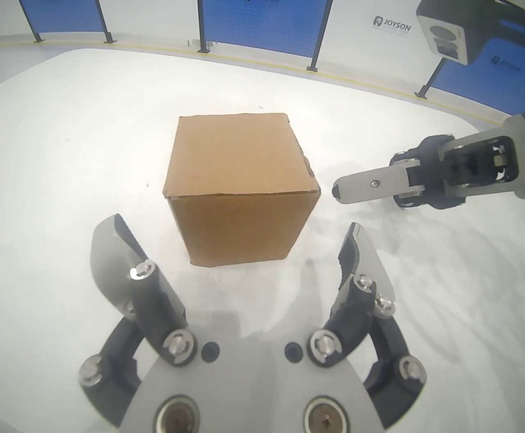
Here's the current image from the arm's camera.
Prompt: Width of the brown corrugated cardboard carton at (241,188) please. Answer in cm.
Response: 7.8

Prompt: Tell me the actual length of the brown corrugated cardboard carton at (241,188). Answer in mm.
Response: 110

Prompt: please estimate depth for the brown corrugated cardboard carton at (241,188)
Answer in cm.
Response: 10.0

